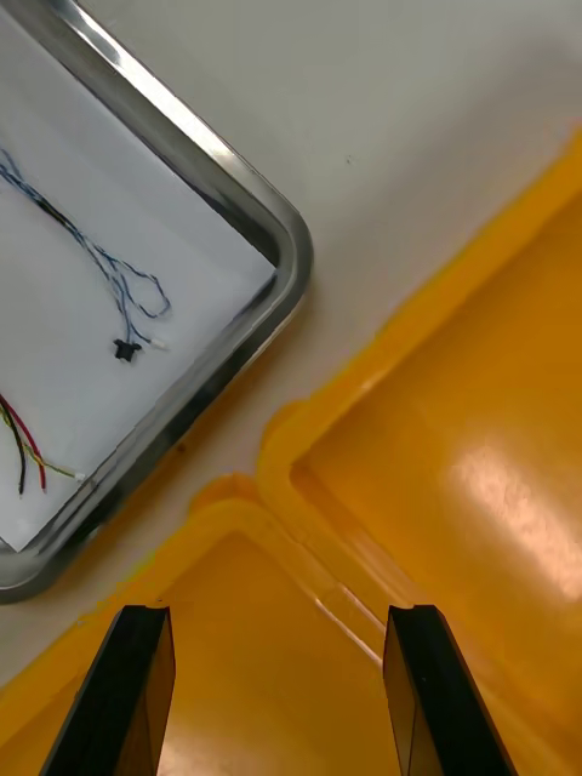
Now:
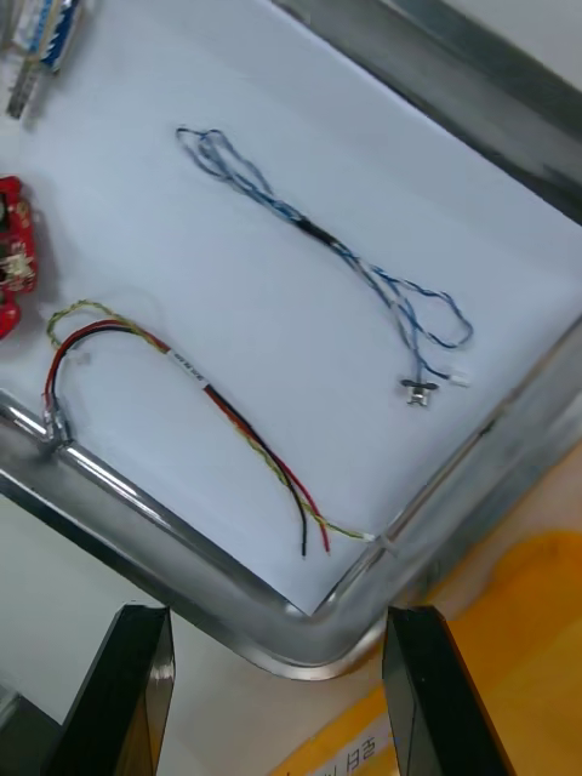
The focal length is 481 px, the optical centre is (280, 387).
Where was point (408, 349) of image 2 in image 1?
[121, 315]
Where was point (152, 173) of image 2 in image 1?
out of view
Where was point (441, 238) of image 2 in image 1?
[150, 232]
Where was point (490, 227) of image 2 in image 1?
[186, 230]
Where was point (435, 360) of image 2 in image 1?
[141, 326]
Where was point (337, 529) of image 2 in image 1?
[53, 468]
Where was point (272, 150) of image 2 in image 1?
[22, 143]
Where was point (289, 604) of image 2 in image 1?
[2, 540]
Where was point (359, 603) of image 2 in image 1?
[62, 532]
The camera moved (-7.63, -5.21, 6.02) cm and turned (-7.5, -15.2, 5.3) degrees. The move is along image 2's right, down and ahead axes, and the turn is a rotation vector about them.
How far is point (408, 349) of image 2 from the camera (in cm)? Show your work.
In image 1: (121, 315)
Lens distortion: small
Without the rotation = (121, 315) rotated by (7.5, 15.2, -5.3) degrees = (243, 263)
Shift in x = 243 - 408 = -165 px
Pixels from centre = 243 - 280 = -37 px
Depth = (focal length × move right - pixels from centre × move ahead) / shift = (481 × (-7.63) - (-37) × 6.02) / (-165) = (-3670.03 - (-222.74)) / (-165) = -3447.29 / (-165) = 20.9 cm
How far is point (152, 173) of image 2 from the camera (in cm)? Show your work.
In image 1: out of view, so can't triangulate
Estimated depth ≈ 20.4 cm
